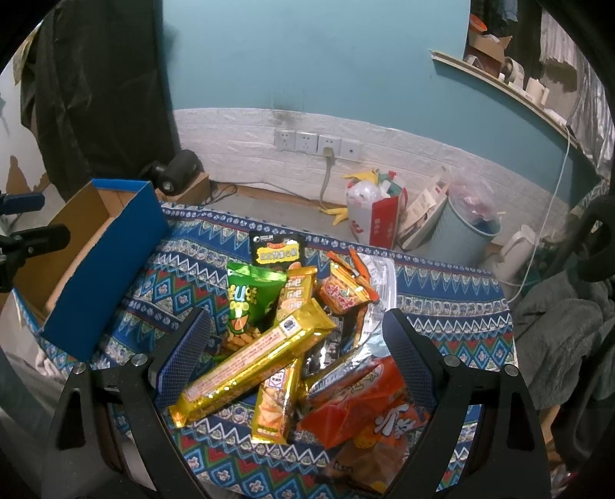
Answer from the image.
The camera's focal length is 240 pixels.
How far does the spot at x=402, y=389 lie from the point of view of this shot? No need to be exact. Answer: It's 20cm away.
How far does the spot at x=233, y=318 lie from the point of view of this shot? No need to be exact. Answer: It's 26cm away.
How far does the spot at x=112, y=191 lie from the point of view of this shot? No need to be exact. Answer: It's 38cm away.
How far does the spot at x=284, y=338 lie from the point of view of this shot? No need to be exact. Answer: It's 23cm away.
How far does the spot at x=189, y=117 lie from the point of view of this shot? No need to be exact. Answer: It's 85cm away.
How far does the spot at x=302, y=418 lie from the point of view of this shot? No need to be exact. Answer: It's 22cm away.
